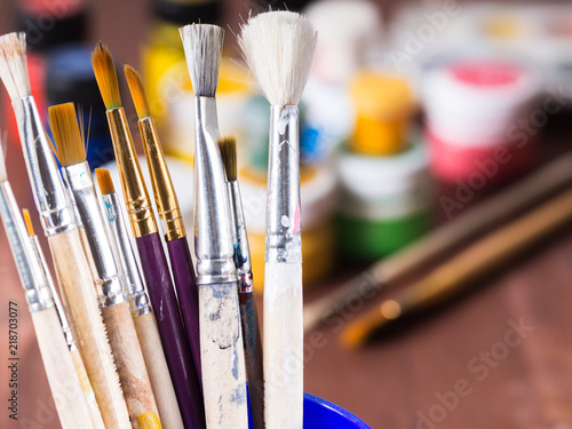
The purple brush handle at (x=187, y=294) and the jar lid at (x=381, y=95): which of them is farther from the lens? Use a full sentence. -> Depth comparison of the purple brush handle at (x=187, y=294) and the jar lid at (x=381, y=95): the farther is the jar lid.
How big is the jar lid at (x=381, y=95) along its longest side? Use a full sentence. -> From one end to the other, the jar lid at (x=381, y=95) is roughly 1 inch.
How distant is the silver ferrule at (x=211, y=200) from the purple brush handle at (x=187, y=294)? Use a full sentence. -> A straight line from the purple brush handle at (x=187, y=294) to the silver ferrule at (x=211, y=200) would be 1 inch long.
